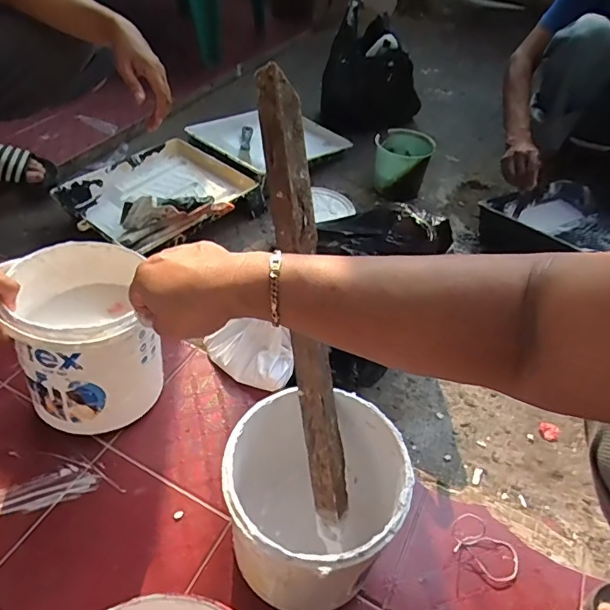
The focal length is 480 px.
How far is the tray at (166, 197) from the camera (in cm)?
106.5
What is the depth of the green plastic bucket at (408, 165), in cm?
117.6
